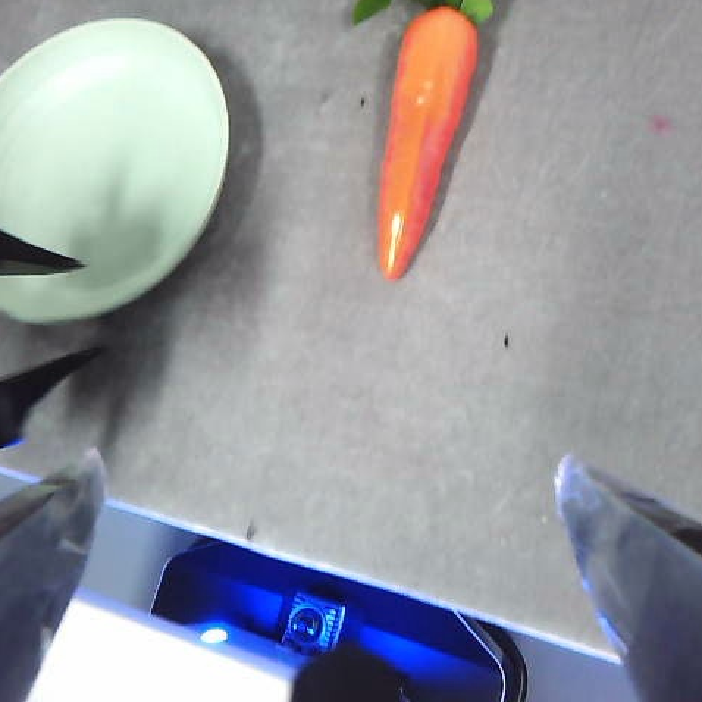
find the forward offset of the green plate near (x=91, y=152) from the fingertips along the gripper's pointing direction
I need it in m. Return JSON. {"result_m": 0.332}
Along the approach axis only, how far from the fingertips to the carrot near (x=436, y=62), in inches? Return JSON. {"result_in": 9.8}
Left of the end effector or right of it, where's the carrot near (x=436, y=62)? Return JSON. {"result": "right"}
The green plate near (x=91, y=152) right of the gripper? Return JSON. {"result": false}
